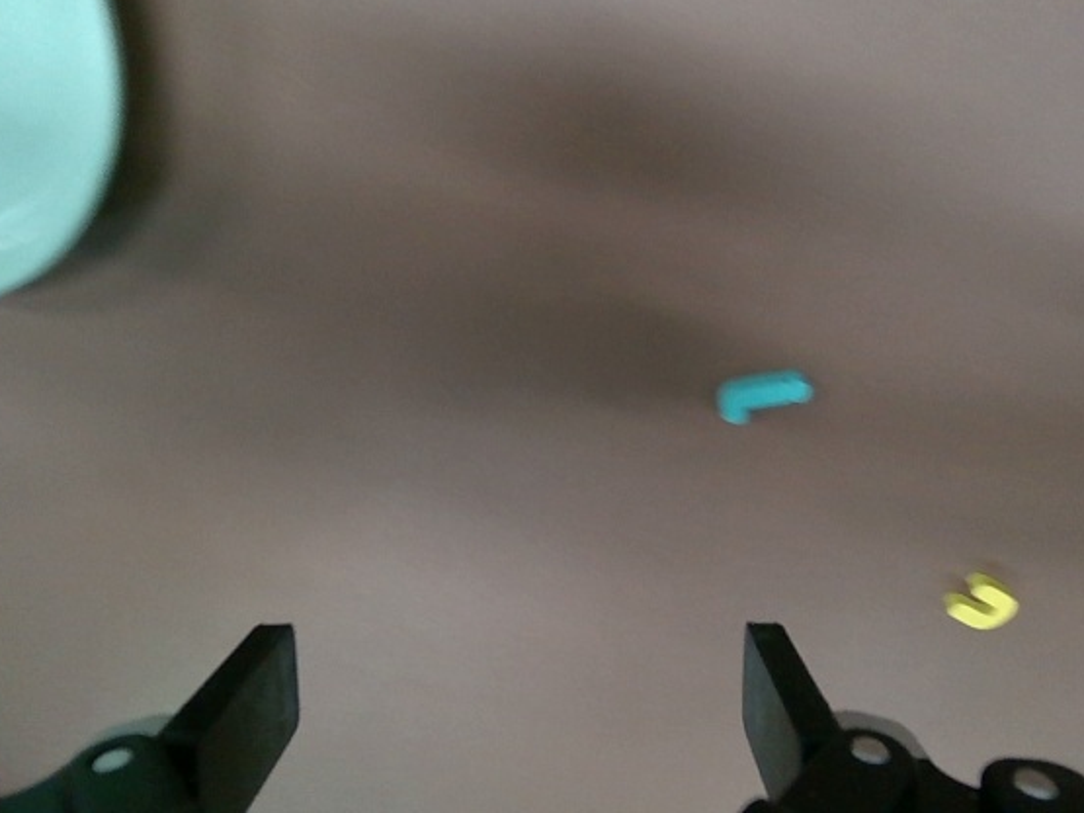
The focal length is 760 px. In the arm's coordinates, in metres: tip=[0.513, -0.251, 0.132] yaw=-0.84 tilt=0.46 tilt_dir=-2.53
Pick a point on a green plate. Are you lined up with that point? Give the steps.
Green plate: pixel (28, 22)
Spot straight below the gripper: (562, 329)
Offset right in the image: about -0.164 m
Offset up in the image: about 0.108 m
Image right, in the arm's axes = (cos(yaw), sin(yaw)) = (cos(-0.84), sin(-0.84)) = (0.667, -0.745)
Image up, in the arm's axes = (-sin(yaw), cos(yaw)) = (0.745, 0.667)
Move = offset right * image right + offset up * image up = -0.164 * (0.667, -0.745) + 0.108 * (0.745, 0.667) = (-0.029, 0.194) m
New position = tip + move = (0.513, -0.251) + (-0.029, 0.194) = (0.484, -0.057) m
Length of the move = sqrt((-0.029)^2 + 0.194^2) = 0.196 m
Lined up (within 0.02 m)? 0.196 >= 0.02, so no
